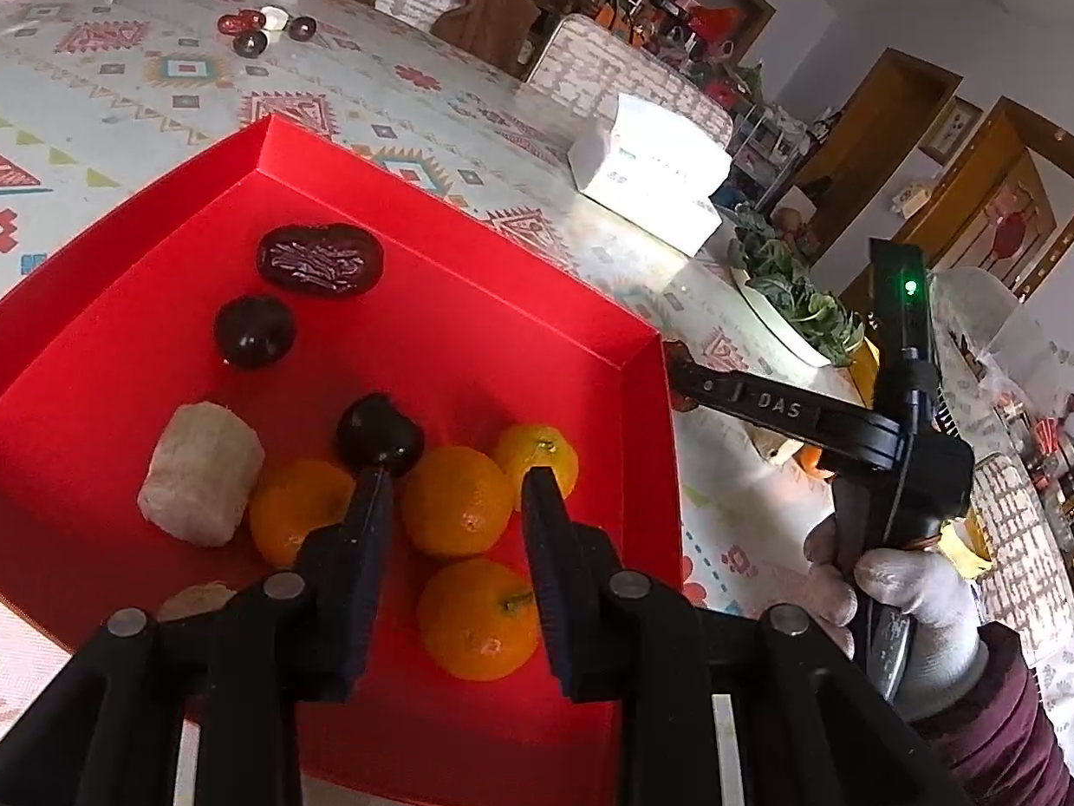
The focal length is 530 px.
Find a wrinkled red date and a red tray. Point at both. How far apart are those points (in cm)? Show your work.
Wrinkled red date: pixel (338, 262), depth ~ 20.4 cm
Red tray: pixel (20, 449), depth ~ 11.6 cm
Offset in the image plane ~ 10.4 cm
Depth offset = 20.4 - 11.6 = 8.8 cm
Straight-line distance = sqrt(offset in the image plane**2 + depth offset**2) = sqrt(10.4**2 + 8.8**2) = 13.6 cm
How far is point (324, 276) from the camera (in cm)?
20.3
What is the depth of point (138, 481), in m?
0.13
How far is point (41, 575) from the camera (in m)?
0.10
